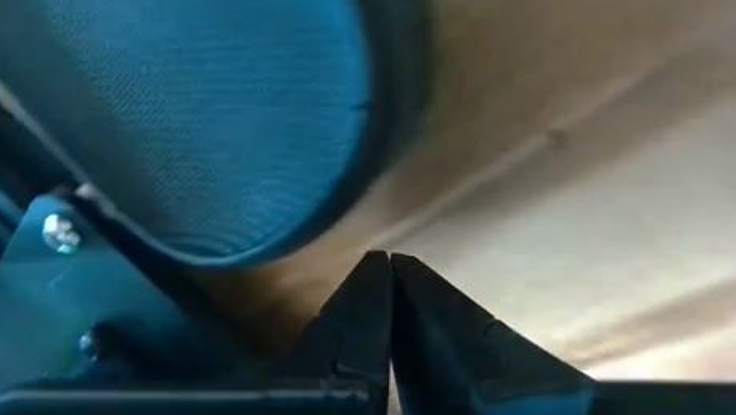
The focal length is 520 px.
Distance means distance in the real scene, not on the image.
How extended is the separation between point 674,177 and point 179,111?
0.329 feet

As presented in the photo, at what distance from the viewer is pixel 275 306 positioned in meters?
0.163

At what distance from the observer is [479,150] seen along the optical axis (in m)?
0.110

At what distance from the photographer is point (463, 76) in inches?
4.03

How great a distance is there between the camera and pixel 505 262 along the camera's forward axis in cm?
12.6

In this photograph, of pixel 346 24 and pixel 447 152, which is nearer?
pixel 346 24

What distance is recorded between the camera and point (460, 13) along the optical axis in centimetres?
9.6

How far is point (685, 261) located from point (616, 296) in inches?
0.67

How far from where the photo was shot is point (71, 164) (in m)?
0.130

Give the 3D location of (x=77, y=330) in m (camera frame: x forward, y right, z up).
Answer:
(0.146, -0.083, -0.035)

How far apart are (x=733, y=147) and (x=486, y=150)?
4.3cm

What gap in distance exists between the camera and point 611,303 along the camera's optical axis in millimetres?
122

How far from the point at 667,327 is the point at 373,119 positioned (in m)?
0.083

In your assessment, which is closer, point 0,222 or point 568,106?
point 568,106

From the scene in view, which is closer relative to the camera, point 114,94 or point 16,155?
point 114,94

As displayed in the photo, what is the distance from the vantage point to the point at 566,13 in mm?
90

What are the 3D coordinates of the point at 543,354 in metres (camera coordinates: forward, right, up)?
(0.065, 0.022, -0.018)

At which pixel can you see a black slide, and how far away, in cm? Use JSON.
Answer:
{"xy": [153, 71], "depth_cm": 10.7}
